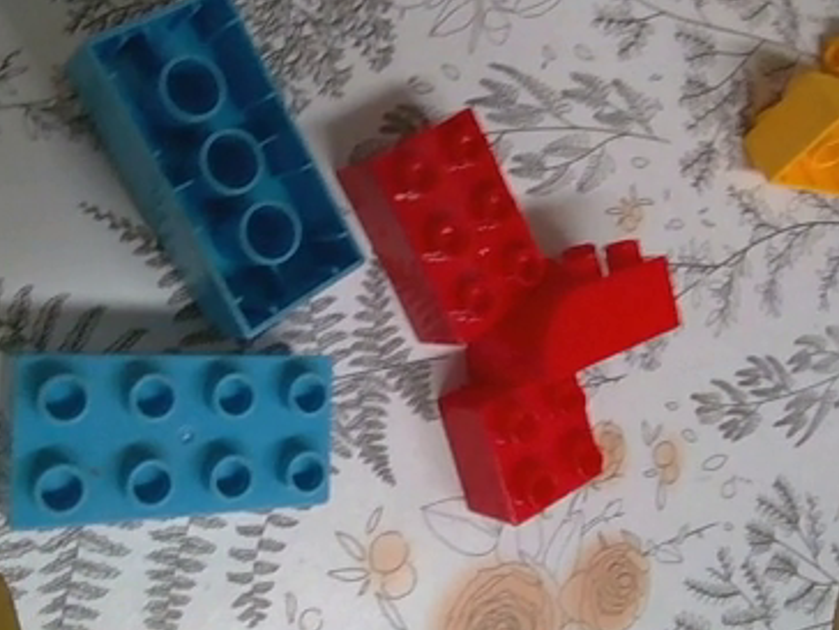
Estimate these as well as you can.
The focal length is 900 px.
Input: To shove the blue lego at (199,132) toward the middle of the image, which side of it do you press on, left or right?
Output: left
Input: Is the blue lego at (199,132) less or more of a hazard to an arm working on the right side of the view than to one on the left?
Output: less
